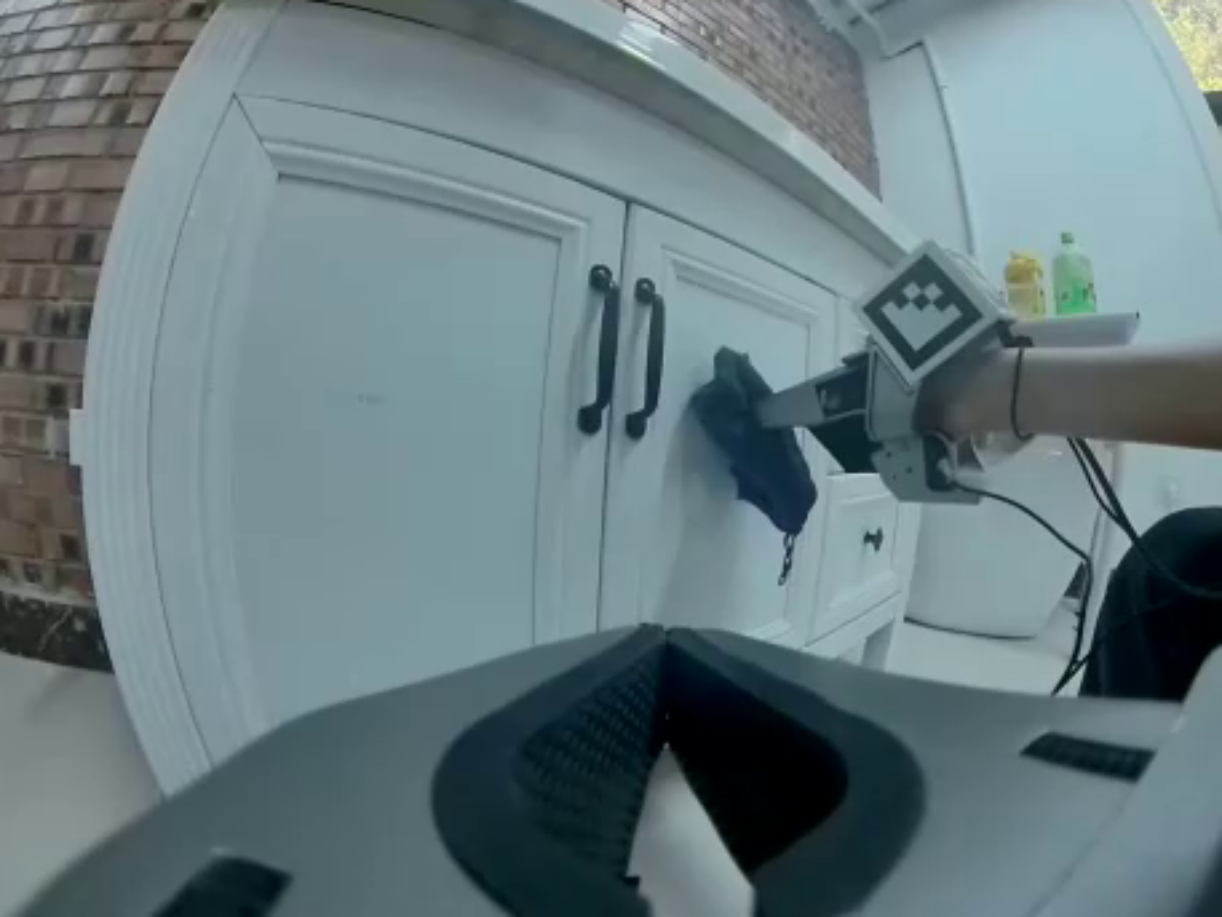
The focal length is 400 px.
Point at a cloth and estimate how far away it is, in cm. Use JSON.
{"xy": [752, 450], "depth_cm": 33.1}
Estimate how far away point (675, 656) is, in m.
0.095
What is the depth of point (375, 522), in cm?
21.5
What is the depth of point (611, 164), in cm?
29.5
